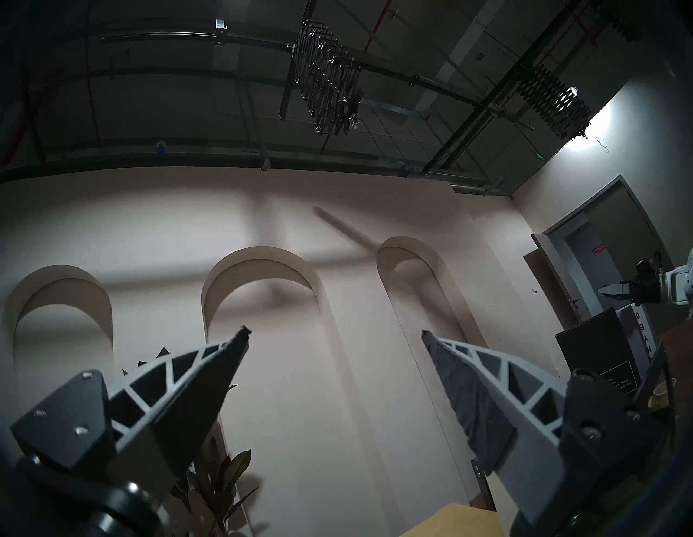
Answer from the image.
Looking through the camera, the spot at pixel (157,207) is about 169 cm away.
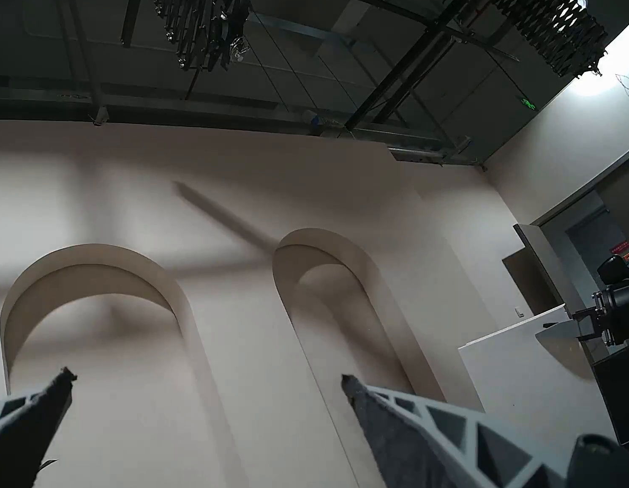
Looking through the camera, the spot at pixel (441,396) is about 233 cm away.
